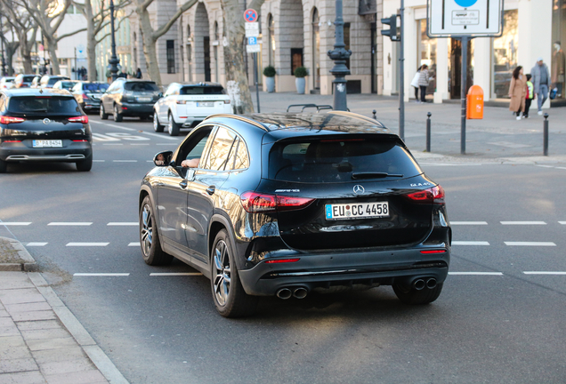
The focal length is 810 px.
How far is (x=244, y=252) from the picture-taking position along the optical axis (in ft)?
18.6

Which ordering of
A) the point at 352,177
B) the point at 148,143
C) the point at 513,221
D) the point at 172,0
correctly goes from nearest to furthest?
the point at 352,177 < the point at 513,221 < the point at 148,143 < the point at 172,0

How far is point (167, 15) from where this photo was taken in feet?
246

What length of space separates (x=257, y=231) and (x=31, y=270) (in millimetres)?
2987

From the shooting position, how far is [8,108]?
15.5 metres

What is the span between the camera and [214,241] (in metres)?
6.17

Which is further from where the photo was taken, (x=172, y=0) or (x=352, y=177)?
(x=172, y=0)

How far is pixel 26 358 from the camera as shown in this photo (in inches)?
195

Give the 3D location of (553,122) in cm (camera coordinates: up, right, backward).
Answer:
(213, 826, -2466)

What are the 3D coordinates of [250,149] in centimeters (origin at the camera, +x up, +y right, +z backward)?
(31, -24, -600)

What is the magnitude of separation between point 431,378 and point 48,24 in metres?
62.3

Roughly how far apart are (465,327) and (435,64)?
32.3 metres

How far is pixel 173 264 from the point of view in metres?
8.15

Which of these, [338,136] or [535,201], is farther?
[535,201]

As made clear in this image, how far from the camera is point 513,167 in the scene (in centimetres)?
1616

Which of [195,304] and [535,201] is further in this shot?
[535,201]

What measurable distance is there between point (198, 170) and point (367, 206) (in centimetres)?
173

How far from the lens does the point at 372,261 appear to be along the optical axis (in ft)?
18.6

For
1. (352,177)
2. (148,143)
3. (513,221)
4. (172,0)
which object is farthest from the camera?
(172,0)

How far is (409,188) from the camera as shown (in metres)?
5.81

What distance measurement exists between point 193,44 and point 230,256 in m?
65.4

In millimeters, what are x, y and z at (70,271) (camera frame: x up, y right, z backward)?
(-762, -2032, -7746)

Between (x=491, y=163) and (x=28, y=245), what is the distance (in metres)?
10.9
